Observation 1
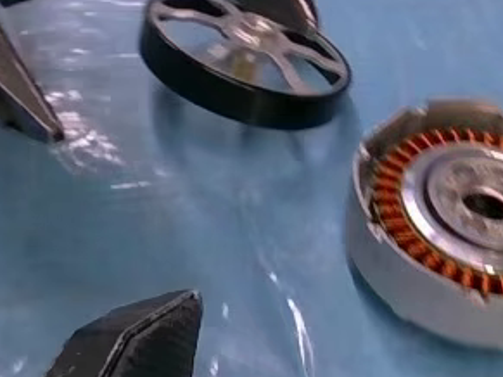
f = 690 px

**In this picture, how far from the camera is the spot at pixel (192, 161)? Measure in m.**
~0.265 metres

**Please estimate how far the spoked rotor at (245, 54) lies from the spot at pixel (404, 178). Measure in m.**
~0.081 metres

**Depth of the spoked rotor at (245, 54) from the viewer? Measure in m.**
~0.267 metres

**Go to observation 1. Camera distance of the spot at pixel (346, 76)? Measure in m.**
~0.282 metres

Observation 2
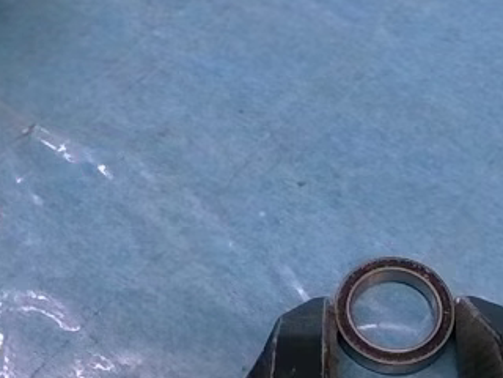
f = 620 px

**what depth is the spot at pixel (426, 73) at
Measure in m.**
~0.144 metres

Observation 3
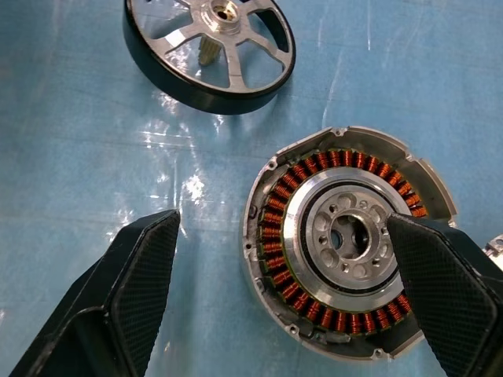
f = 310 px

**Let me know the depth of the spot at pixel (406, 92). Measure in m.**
~0.196 metres

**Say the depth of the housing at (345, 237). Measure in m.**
~0.138 metres

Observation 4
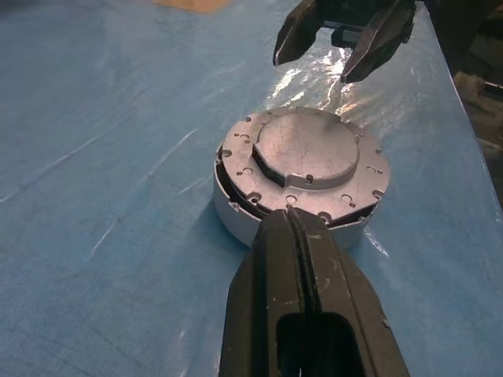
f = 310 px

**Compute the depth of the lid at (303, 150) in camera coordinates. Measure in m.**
~0.164 metres

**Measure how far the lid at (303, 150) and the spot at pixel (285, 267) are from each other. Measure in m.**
~0.106 metres

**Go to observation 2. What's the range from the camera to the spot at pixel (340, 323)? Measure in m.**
~0.098 metres

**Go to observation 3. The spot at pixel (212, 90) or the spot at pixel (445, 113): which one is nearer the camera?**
the spot at pixel (212, 90)

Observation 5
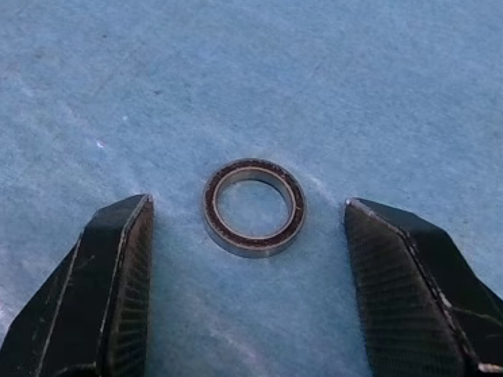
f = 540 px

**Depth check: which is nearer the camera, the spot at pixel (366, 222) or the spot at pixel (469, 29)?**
the spot at pixel (366, 222)

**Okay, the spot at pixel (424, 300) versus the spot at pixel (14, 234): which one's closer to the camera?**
the spot at pixel (424, 300)

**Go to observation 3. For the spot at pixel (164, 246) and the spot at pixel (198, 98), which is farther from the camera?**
the spot at pixel (198, 98)

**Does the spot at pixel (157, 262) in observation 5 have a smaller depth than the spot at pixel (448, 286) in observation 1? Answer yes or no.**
yes

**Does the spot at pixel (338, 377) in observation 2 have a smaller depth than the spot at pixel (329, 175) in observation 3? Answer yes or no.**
yes

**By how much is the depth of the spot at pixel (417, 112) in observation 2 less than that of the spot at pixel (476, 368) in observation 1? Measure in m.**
0.071 metres

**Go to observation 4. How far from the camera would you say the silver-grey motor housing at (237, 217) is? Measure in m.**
~0.155 metres

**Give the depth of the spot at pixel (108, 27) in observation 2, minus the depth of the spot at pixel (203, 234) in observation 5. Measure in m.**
0.052 metres

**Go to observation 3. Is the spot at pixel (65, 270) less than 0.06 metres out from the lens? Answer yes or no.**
no

